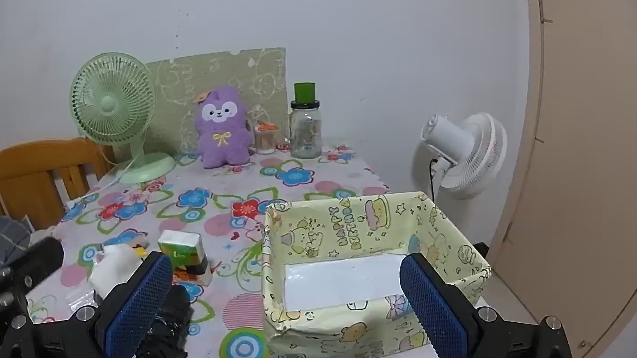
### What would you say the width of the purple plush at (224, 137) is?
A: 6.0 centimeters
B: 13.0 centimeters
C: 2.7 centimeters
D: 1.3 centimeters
B

